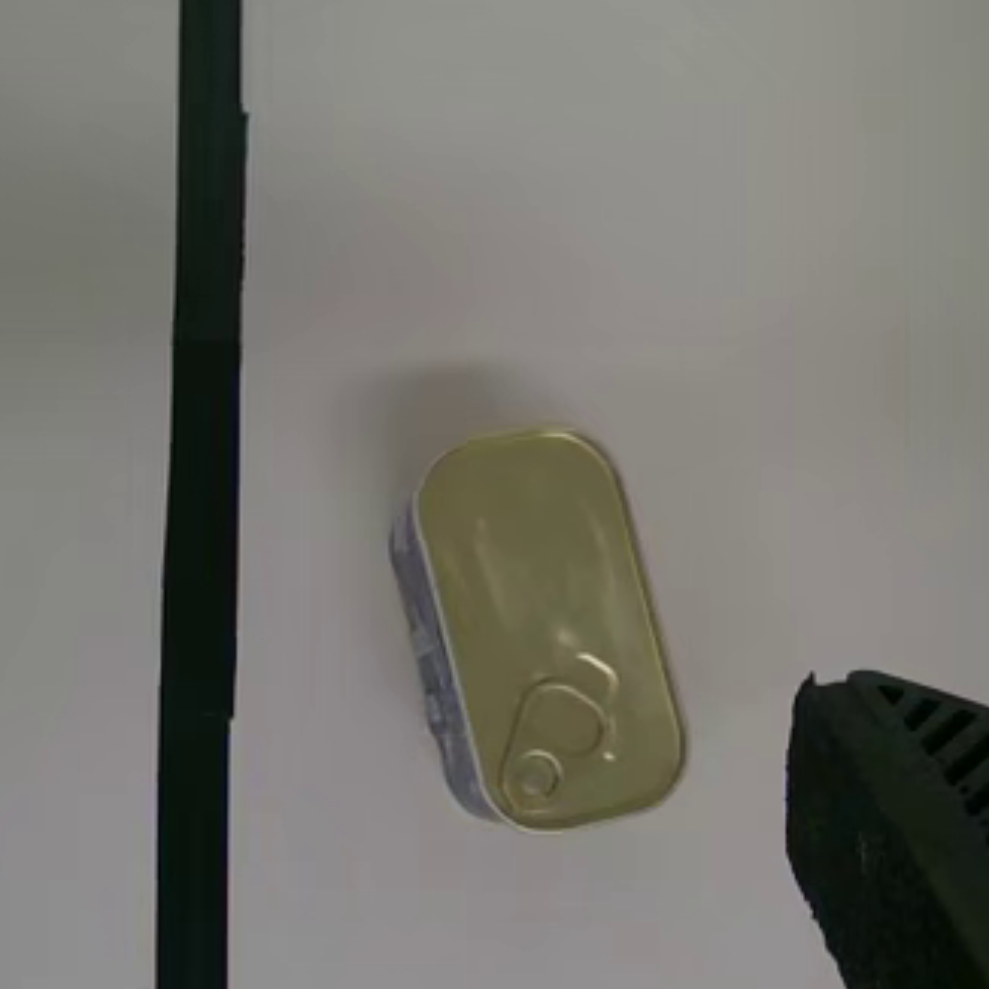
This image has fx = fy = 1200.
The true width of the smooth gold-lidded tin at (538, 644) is 63 mm.
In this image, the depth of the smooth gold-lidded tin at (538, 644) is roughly 297 mm.
